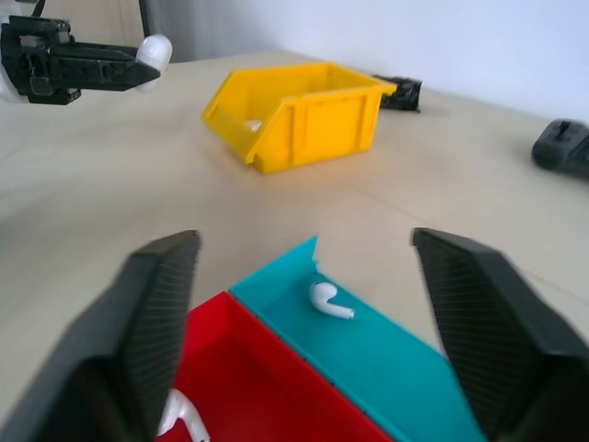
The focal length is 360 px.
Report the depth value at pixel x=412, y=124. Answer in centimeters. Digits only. 52.6
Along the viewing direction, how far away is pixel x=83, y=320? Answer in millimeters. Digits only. 62
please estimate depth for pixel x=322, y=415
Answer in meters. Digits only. 0.175
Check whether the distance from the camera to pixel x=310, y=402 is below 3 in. No
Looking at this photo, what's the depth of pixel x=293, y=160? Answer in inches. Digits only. 15.2
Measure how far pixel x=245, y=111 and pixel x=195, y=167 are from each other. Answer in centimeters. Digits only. 10.1
